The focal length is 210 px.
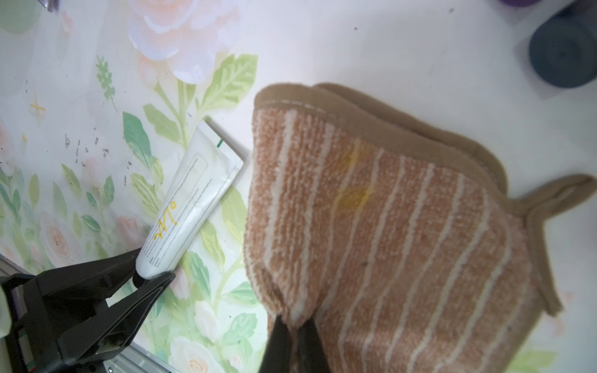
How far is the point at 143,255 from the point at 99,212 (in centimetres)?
10.8

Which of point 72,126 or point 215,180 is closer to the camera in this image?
point 215,180

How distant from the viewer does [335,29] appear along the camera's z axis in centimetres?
12.4

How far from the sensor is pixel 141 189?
21.5 cm

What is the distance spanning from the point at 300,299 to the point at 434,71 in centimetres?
12.5

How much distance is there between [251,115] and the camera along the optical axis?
15.5cm

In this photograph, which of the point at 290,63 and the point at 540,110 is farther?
the point at 290,63

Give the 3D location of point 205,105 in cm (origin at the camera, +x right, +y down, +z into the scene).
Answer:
(-7.1, -6.3, 16.7)

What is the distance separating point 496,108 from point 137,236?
319mm

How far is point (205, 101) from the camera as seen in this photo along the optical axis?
0.544ft

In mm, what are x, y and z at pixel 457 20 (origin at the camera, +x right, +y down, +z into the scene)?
(81, -79, 103)

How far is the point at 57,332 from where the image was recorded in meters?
0.159

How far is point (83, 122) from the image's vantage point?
0.742 ft

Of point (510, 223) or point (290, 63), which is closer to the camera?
point (510, 223)

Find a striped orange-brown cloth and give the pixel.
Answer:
(387, 226)

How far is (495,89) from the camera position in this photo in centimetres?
10.3

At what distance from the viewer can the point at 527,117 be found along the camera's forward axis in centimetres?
10.1

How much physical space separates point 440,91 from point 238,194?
148 millimetres
